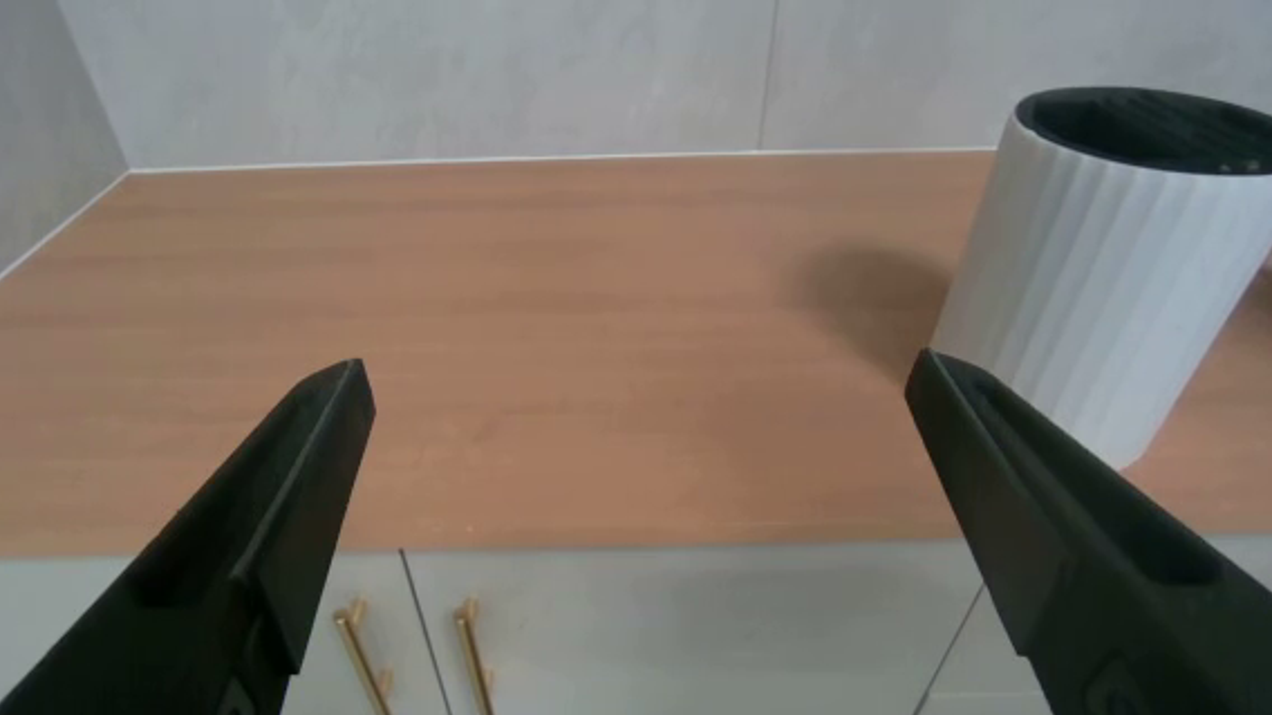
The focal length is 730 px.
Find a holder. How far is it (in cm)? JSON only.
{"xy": [1107, 270], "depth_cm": 38.8}
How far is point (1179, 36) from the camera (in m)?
0.83
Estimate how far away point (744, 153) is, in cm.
91.5
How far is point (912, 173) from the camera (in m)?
0.86
